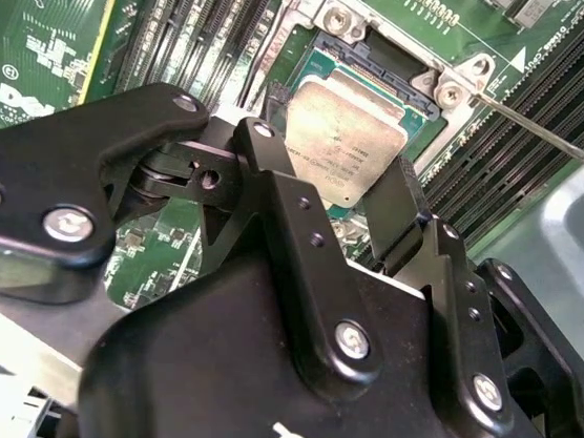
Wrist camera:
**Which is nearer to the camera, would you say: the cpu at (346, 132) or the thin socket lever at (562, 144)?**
the thin socket lever

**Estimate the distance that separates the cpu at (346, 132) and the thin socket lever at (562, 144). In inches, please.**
3 in

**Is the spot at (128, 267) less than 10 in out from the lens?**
yes

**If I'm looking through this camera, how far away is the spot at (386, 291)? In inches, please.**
4 in

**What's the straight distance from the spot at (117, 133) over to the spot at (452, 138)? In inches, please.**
5 in

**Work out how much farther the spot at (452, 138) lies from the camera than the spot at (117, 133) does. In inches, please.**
3 in

